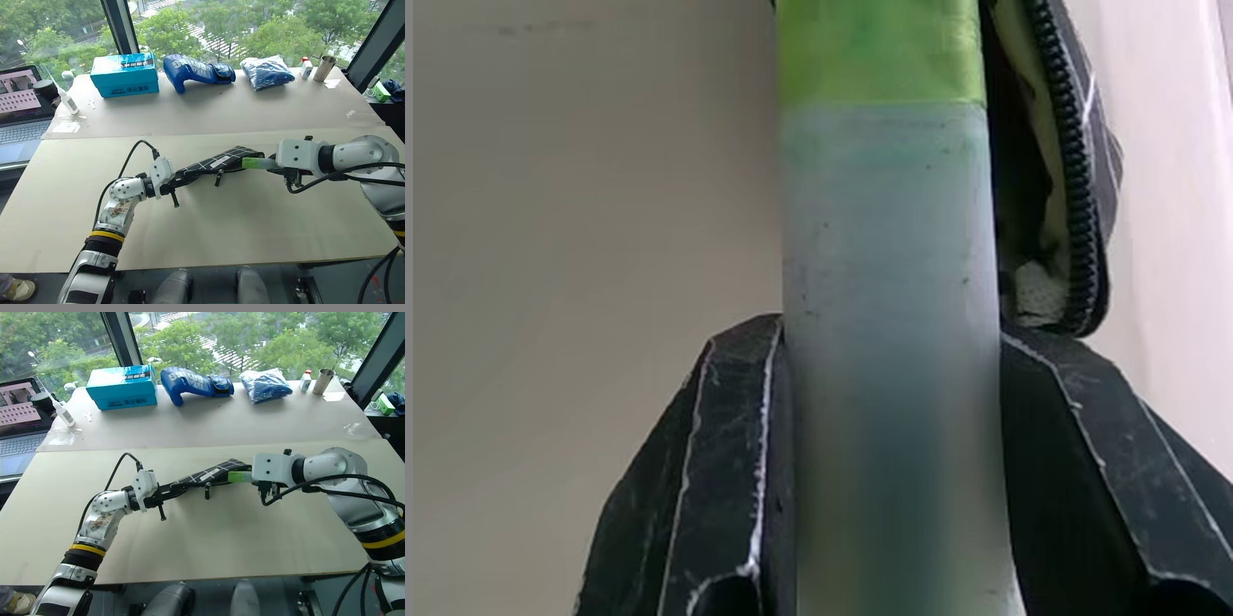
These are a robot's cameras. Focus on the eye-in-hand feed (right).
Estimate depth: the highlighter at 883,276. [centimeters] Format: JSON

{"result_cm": 8.6}

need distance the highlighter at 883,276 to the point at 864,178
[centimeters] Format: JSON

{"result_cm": 1.1}

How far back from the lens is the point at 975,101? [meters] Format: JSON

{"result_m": 0.090}

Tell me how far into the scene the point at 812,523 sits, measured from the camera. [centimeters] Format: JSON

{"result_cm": 8.6}

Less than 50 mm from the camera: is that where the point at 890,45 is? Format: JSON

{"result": false}

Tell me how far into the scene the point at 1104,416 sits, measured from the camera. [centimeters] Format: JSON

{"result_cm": 7.3}

